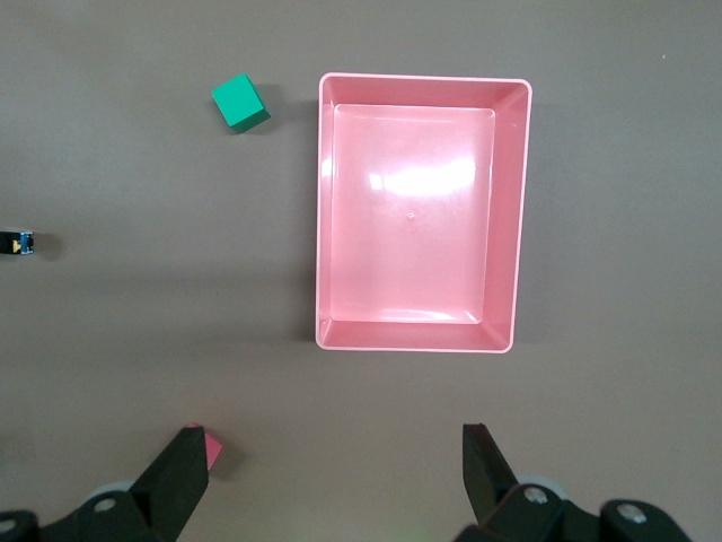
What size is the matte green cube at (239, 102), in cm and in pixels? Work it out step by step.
Real size ≈ 6.1 cm
Edges: (227, 81), (252, 126)
Size in pixels = √((252 - 227)² + (126 - 81)²) = 51 px
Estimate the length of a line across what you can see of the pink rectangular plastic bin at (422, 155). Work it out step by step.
Real size ≈ 32.3 cm
Edges: (420, 350), (425, 77)
Size in pixels = √((425 - 420)² + (350 - 77)²) = 273 px
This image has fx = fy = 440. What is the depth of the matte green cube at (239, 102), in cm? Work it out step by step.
Depth = focal length · real size / size in pixels = 440 · 6.1 / 51 = 52.6 cm
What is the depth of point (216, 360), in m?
0.637
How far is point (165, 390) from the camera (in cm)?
64.3
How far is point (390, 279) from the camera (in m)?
0.622
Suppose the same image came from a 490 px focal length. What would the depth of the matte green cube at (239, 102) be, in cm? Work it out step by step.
Depth = focal length · real size / size in pixels = 490 · 6.1 / 51 = 58.6 cm
